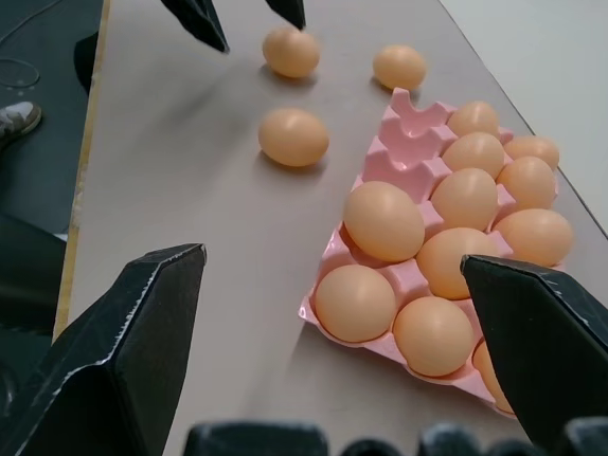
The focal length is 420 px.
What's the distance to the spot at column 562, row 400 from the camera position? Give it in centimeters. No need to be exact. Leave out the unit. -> 7
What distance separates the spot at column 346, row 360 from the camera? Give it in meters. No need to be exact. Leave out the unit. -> 0.22
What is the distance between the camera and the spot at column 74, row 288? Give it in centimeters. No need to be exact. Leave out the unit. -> 22
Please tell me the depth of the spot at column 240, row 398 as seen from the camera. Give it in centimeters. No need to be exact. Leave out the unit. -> 20
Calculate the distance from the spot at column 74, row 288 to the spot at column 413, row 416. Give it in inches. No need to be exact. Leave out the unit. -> 7
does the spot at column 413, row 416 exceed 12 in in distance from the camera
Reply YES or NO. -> NO
